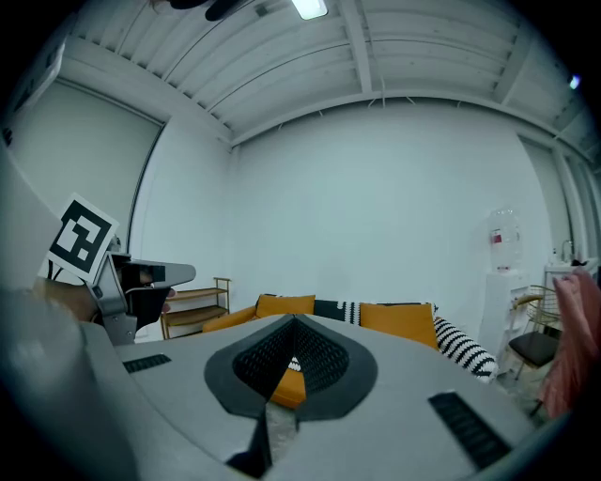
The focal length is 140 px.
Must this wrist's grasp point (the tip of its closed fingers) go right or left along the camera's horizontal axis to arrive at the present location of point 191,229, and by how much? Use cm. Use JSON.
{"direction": "left", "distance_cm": 107.9}

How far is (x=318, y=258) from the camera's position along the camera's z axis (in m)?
1.151

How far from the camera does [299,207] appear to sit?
4.126ft

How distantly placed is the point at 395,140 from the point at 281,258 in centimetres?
151.9

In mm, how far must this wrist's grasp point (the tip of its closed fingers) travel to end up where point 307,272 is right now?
1093

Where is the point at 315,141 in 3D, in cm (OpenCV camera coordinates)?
(17.7, -102.3, 125.3)

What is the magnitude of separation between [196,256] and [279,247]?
88.7cm

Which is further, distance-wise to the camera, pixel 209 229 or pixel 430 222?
pixel 209 229

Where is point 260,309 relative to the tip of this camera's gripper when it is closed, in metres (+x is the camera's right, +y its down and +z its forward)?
(-0.306, 0.504, 0.984)

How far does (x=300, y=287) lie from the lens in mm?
1187

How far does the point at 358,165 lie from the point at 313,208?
21.52 inches

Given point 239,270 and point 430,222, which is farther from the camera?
point 239,270

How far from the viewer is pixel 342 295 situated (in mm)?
1054

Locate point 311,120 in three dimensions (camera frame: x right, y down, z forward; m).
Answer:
(0.144, -1.360, 1.296)

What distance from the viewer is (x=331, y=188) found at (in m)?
1.163

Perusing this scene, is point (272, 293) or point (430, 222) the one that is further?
point (272, 293)

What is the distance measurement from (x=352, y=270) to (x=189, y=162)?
6.154ft

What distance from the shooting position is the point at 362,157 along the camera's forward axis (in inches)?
42.40

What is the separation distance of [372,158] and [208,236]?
1801 millimetres

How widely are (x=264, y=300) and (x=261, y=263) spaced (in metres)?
0.373

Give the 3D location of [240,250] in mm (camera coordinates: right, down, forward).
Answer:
(-625, 87, 1475)

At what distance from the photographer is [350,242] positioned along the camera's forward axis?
1068 millimetres

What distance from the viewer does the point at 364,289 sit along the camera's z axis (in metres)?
0.997

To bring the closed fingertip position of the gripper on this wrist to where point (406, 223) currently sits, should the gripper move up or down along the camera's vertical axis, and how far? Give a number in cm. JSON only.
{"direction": "up", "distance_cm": 19.9}

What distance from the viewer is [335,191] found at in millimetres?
1146
